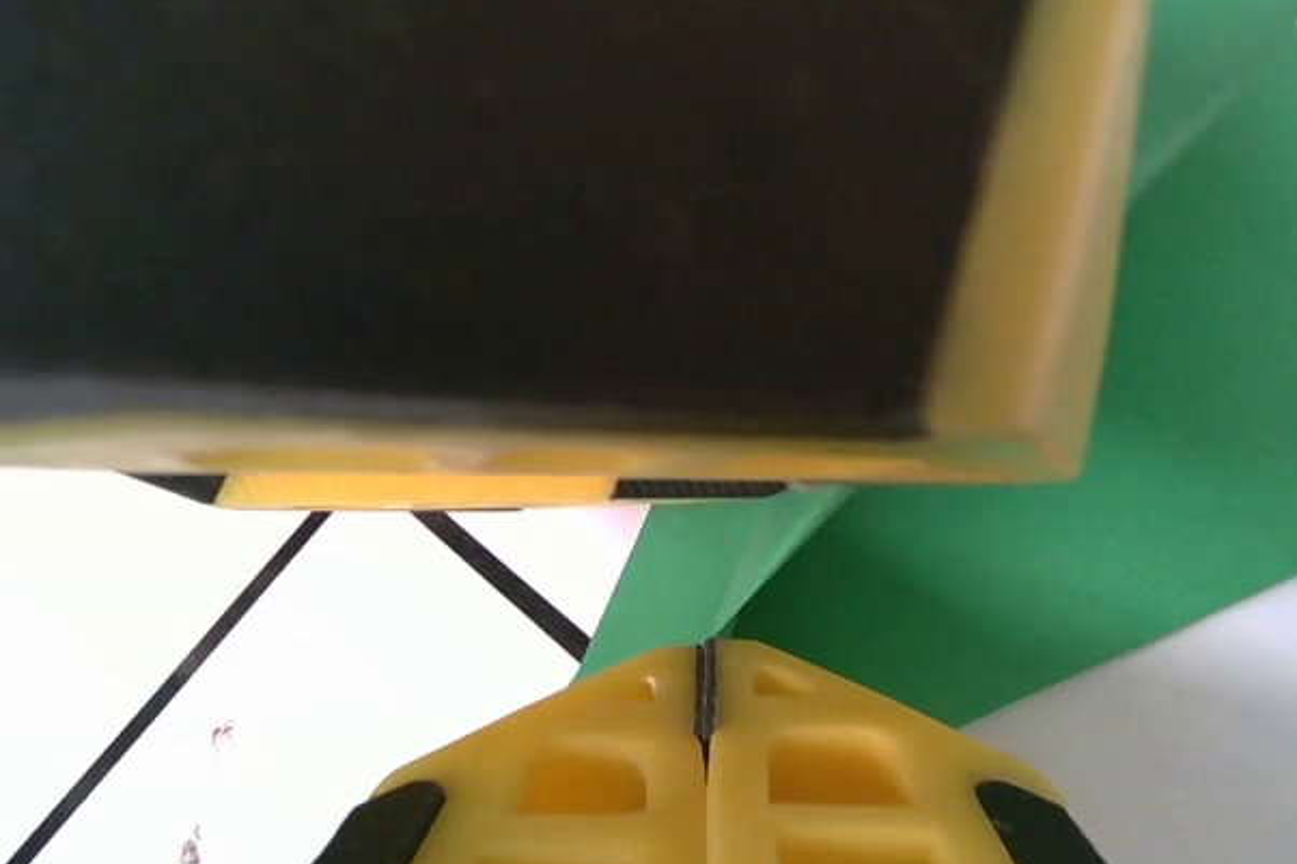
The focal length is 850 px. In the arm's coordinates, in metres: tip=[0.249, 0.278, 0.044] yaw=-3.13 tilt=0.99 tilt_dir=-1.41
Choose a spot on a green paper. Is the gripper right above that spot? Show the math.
Green paper: pixel (959, 600)
Spot straight below the gripper: (764, 735)
Offset right in the image: about 0.030 m
Offset up in the image: about 0.018 m
Image right, in the arm's axes = (cos(yaw), sin(yaw)) = (cos(-3.13), sin(-3.13)) = (-1.000, -0.012)
Image up, in the arm's axes = (-sin(yaw), cos(yaw)) = (0.012, -1.000)
Move = offset right * image right + offset up * image up = 0.030 * (-1.000, -0.012) + 0.018 * (0.012, -1.000) = (-0.030, -0.018) m
Goal = tip + move = (0.249, 0.278) + (-0.030, -0.018) = (0.219, 0.260) m
Distance to move = sqrt((-0.030)^2 + (-0.018)^2) = 0.035 m
Lined up (within 0.02 m)? 0.035 >= 0.02, so no
